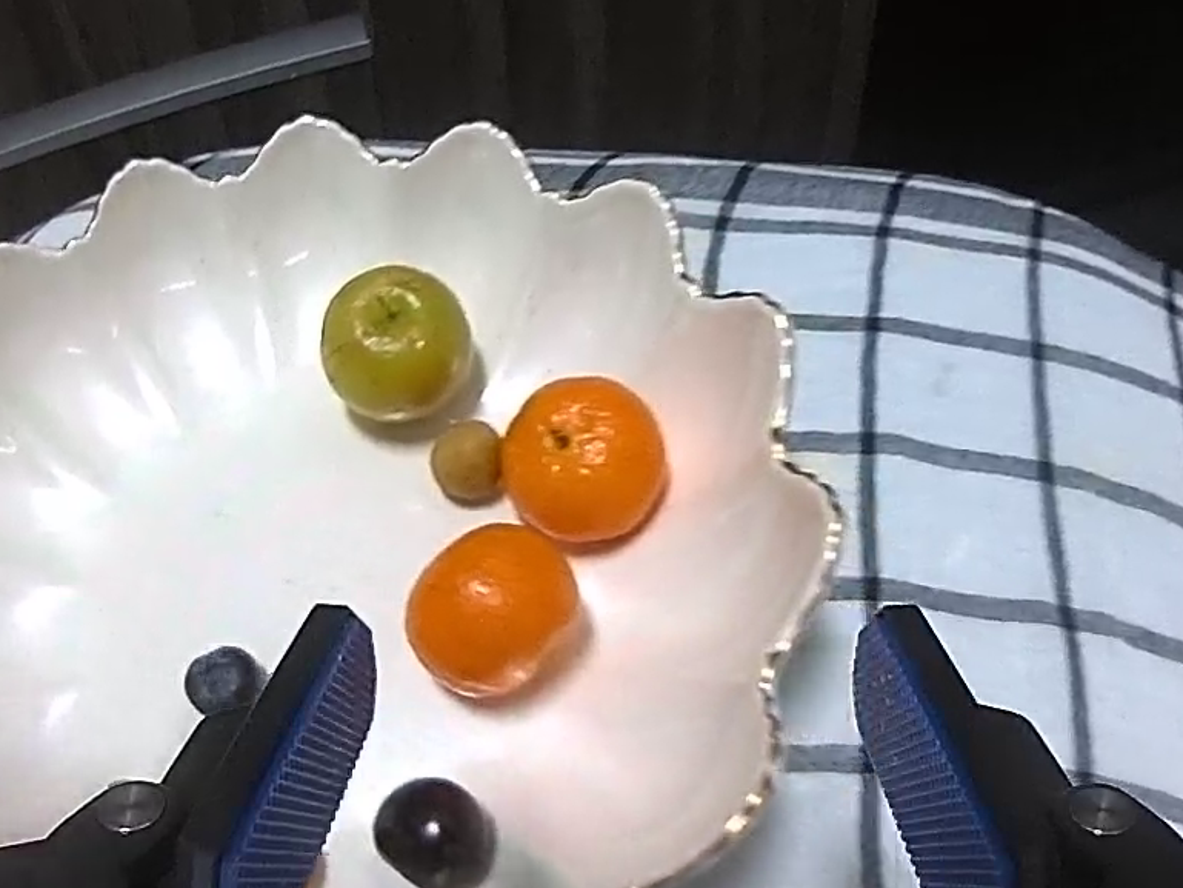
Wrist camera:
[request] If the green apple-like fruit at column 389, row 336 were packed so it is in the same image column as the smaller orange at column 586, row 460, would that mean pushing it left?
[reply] no
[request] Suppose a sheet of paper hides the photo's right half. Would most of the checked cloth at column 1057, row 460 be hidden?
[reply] yes
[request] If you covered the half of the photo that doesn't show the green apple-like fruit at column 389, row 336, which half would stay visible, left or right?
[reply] left
